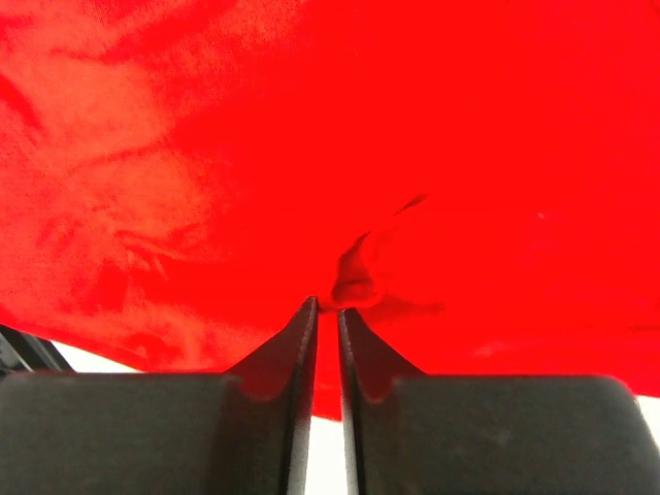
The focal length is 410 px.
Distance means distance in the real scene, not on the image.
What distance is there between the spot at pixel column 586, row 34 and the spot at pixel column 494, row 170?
4.6cm.
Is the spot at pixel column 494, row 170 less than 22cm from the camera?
Yes.
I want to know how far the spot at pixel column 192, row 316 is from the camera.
19.8cm.
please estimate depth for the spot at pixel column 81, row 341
24.5cm.
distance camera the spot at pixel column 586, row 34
11.8cm.
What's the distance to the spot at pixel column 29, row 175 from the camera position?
20.2cm.
